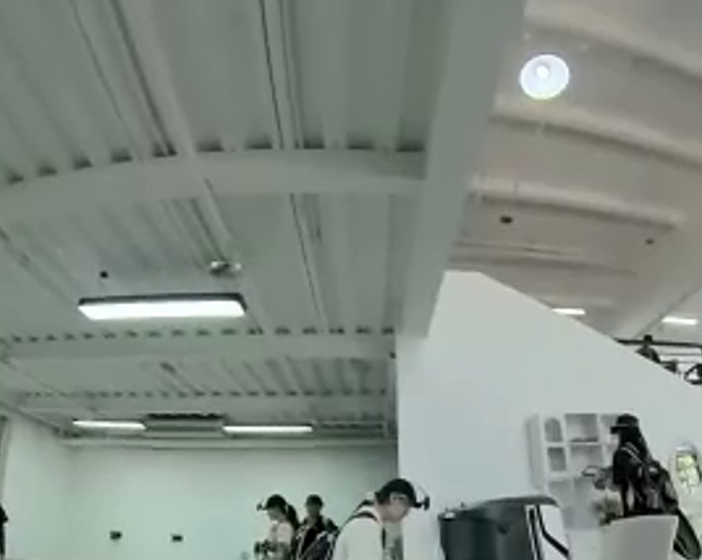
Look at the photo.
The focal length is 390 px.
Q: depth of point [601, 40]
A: 373.3 centimeters.
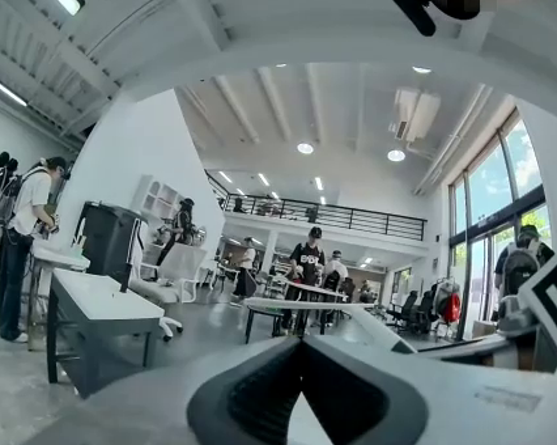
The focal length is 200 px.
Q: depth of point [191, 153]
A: 407.0 centimeters.
